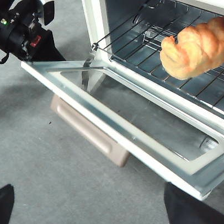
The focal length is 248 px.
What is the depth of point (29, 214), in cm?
35.3
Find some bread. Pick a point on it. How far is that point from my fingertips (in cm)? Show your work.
Where the fingertips would meet: pixel (90, 191), depth ~ 12.3 cm
Bread: pixel (203, 45), depth ~ 29.7 cm
Ahead = object depth - fingertip depth = 29.7 - 12.3 = 17.4 cm
Right of the fingertips ~ 13.5 cm
Down from the fingertips ~ -13.2 cm
Total distance = sqrt(ahead**2 + right**2 + down**2) = sqrt(17.4**2 + 13.5**2 + (-13.2)**2) = 25.7 cm
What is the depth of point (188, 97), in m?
0.365
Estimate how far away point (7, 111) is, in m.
0.486
